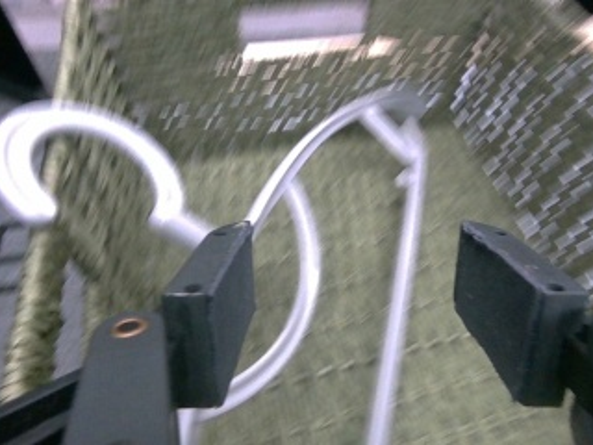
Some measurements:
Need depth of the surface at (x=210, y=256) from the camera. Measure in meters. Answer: 0.086
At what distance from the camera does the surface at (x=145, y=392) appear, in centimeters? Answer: 5.6
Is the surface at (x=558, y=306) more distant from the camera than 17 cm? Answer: No.
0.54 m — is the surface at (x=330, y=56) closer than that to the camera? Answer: Yes.
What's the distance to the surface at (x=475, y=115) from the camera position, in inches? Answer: 11.8
